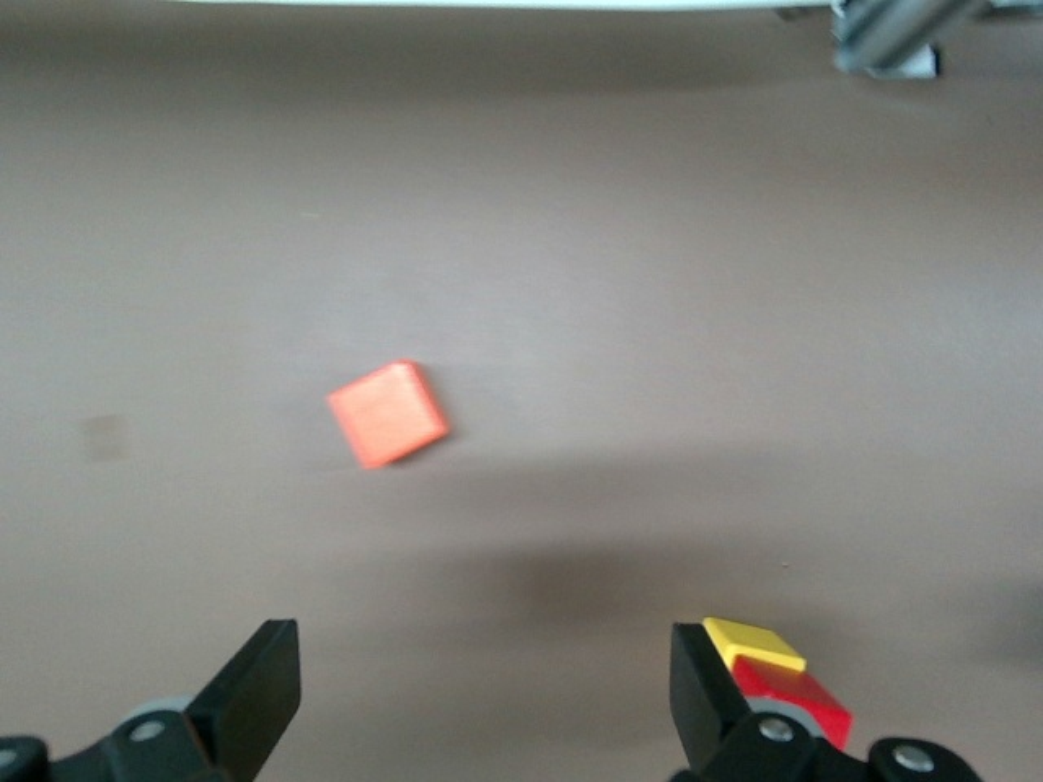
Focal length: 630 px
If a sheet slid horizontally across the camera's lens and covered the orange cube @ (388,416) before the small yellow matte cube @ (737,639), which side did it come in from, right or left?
left
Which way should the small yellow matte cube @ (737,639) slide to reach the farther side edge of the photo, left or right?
left
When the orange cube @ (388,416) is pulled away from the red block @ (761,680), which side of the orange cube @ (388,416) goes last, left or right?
right
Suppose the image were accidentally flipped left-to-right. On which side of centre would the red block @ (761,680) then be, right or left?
left
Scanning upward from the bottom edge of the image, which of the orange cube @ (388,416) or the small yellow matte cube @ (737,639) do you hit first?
the small yellow matte cube
